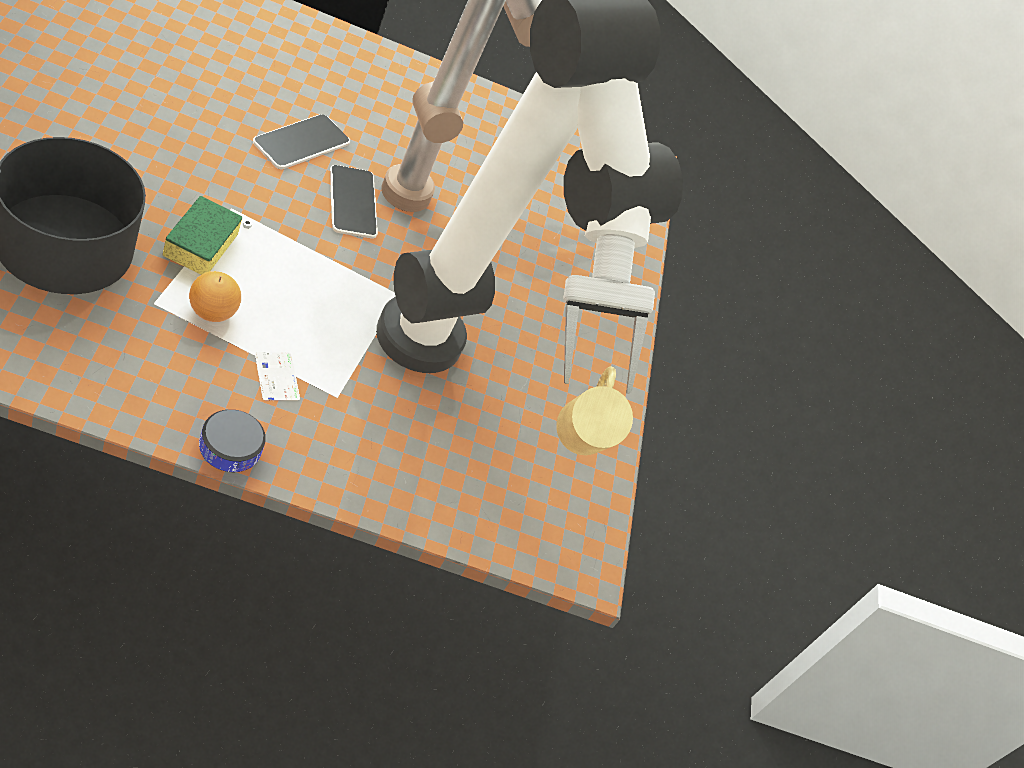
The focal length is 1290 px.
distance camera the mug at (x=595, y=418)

155 centimetres

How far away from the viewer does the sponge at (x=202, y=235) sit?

192 centimetres

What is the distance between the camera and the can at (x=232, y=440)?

172 centimetres

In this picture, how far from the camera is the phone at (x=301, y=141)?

216 centimetres

